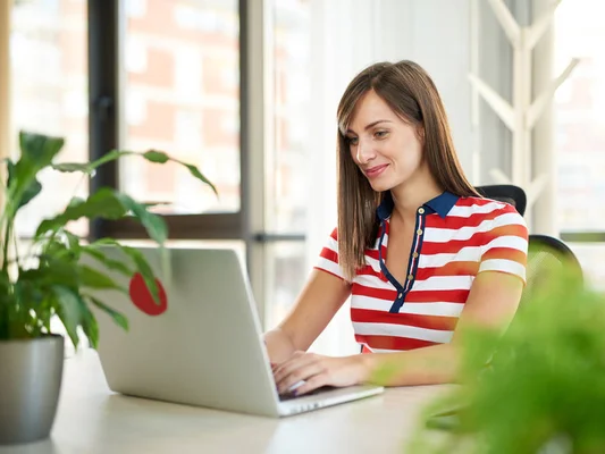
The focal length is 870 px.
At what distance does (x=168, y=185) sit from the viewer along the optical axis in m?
3.88

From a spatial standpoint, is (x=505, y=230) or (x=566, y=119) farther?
(x=566, y=119)

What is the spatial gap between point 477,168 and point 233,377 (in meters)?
1.67

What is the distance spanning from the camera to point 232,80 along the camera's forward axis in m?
3.58

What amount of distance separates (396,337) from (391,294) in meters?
0.09

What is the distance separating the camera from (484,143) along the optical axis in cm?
266

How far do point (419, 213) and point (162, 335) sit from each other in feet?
2.50

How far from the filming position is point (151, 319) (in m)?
1.17

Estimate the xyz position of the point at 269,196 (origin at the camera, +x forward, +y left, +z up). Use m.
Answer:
(3.41, 0.13, 0.12)

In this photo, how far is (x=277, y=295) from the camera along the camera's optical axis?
3387 mm

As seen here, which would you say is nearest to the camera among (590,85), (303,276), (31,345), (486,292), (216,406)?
(31,345)

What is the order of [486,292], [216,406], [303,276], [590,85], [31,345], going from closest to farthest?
[31,345] < [216,406] < [486,292] < [590,85] < [303,276]

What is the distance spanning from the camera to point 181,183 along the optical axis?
12.5 ft

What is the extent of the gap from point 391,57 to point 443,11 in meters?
0.22

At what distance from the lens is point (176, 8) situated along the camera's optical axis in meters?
3.75

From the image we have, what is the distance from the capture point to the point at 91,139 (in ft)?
13.8

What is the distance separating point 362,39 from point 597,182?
2.95ft

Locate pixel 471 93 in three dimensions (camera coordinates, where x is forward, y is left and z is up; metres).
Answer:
(2.63, -0.51, 0.40)

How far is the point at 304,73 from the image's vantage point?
10.8ft

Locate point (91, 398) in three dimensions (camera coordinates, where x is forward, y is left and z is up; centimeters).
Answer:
(128, 31, -25)

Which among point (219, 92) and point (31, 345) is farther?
point (219, 92)

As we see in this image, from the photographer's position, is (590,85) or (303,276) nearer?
(590,85)

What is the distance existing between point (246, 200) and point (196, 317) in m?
2.31
